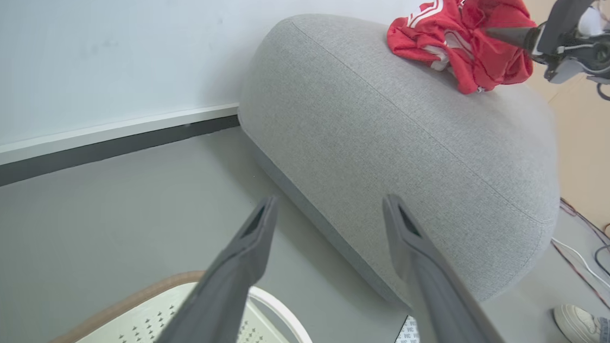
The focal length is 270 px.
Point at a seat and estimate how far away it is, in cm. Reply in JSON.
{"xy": [414, 140], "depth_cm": 34.4}
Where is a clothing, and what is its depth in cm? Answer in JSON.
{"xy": [456, 43], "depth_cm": 40.4}
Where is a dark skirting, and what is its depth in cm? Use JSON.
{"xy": [105, 151], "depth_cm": 45.5}
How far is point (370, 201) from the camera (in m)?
0.380
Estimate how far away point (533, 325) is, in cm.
61.0
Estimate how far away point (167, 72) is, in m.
0.449
